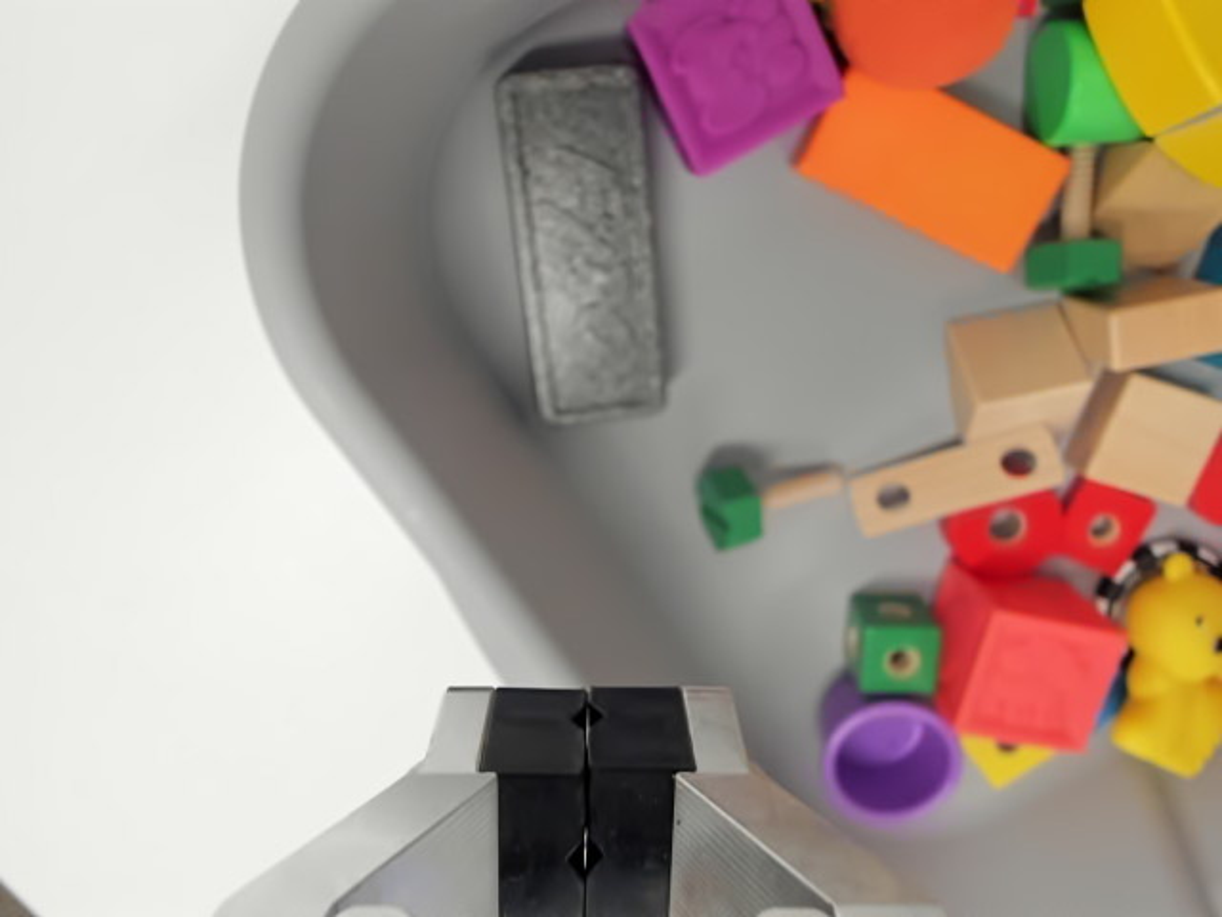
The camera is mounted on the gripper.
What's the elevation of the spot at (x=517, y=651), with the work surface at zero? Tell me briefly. It's 12.9 centimetres up.
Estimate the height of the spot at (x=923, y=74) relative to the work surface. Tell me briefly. It's 5.2 centimetres up.
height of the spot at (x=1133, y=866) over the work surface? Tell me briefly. It's 3.3 centimetres up.
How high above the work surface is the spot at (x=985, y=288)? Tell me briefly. It's 0.0 centimetres up.
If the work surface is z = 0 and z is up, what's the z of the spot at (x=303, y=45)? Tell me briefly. Its height is 11.6 centimetres.
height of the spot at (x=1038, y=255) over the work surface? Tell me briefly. Its height is 1.5 centimetres.
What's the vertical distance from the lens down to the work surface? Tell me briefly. The camera is at 39.0 centimetres.
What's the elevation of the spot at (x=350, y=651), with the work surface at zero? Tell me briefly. It's 0.0 centimetres up.
